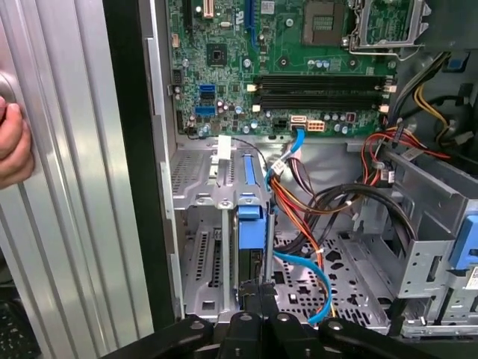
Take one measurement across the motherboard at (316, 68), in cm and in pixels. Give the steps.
Real size ≈ 24.3 cm
Edges: (172, 68), (396, 68)
Size in pixels = 396 - 172 = 224 px
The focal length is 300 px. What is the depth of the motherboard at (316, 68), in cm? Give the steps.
Distance from the camera = focal length · real size / size in pixels = 300 · 24.3 / 224 = 32.5 cm
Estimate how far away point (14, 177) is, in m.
0.360
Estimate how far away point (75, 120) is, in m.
0.357
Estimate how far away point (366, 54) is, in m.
0.306
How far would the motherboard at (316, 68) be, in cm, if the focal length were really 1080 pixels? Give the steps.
Distance from the camera = focal length · real size / size in pixels = 1080 · 24.3 / 224 = 117.2 cm
